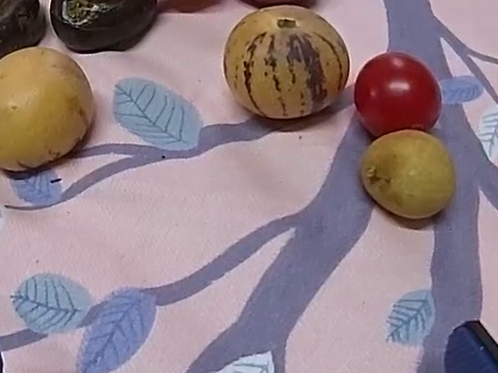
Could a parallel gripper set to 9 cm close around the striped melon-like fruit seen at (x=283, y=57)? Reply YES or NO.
YES.

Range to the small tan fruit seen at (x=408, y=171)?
14 cm.

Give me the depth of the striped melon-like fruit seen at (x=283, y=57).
16 cm.

